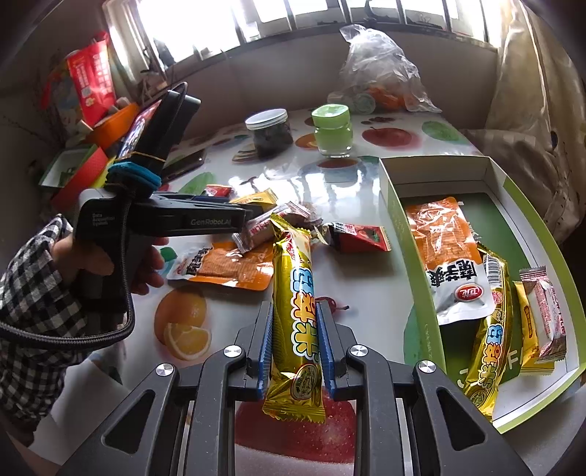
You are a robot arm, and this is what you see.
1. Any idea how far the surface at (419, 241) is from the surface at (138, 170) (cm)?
21
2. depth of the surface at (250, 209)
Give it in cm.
22
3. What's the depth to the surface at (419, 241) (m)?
0.17
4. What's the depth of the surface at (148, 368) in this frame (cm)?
16
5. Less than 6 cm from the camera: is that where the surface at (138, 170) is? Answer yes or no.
No
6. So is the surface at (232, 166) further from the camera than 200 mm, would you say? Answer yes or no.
Yes
